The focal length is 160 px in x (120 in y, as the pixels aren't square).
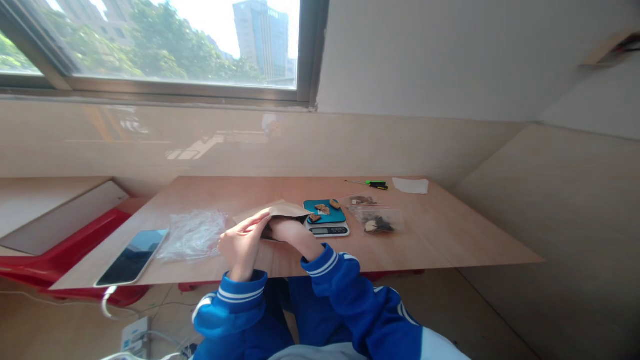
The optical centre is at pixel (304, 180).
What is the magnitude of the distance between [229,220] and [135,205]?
26.27 inches

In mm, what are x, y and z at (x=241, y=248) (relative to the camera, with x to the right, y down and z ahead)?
(-103, 146, 260)

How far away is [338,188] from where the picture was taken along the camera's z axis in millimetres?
708

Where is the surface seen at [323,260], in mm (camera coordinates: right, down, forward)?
(29, 176, 267)

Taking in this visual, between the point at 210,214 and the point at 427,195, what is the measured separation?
856 millimetres

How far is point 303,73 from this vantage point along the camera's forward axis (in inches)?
18.87

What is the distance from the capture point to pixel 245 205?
581 mm

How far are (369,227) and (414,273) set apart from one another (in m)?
0.84

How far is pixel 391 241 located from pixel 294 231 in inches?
13.92

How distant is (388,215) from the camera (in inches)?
21.63

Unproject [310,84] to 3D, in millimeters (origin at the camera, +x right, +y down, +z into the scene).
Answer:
(14, -404, 501)

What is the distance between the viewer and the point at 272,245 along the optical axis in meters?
0.45

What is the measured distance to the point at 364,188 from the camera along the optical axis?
71.2cm

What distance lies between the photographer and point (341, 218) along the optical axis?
522mm

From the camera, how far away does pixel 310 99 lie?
0.54 metres

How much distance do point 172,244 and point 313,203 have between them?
1.385 ft

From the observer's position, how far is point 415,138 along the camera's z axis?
76.8 cm

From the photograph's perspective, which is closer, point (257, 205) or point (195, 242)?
point (195, 242)

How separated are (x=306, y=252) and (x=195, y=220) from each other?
1.311 feet
